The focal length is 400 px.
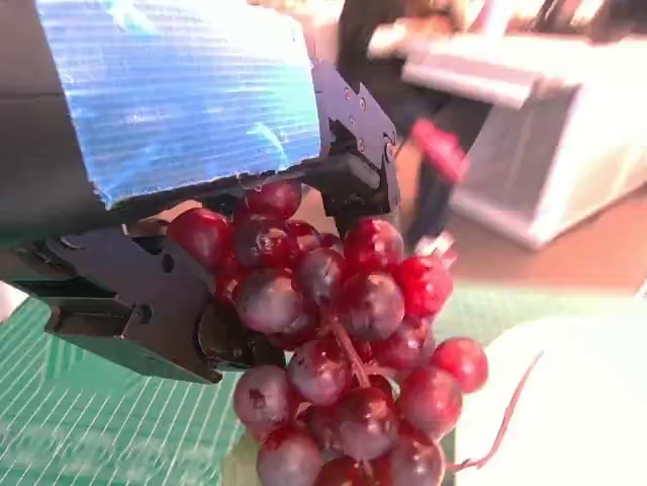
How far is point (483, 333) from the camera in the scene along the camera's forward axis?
320mm

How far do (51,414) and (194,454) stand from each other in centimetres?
10.4

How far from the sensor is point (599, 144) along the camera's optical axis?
1.471m

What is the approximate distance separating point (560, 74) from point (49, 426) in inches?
56.30

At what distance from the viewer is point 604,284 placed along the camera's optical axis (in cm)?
140.6

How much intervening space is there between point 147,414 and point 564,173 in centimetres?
161.7

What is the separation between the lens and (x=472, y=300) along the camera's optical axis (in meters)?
0.356

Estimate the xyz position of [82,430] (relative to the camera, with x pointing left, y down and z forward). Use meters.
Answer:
(0.151, 0.116, 0.247)

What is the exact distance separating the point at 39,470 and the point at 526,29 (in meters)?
1.760

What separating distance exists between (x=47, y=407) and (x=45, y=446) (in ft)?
0.097

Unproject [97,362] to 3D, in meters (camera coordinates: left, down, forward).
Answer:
(0.165, 0.086, 0.289)

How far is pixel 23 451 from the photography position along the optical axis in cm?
23.5

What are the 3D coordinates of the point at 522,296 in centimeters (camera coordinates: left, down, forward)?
(-17.9, 4.5, 35.4)

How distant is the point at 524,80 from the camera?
3.984ft

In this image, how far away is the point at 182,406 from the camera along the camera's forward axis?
0.260 metres

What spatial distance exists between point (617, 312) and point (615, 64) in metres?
1.296

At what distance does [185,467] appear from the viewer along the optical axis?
0.748 ft

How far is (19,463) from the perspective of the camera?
0.749 ft
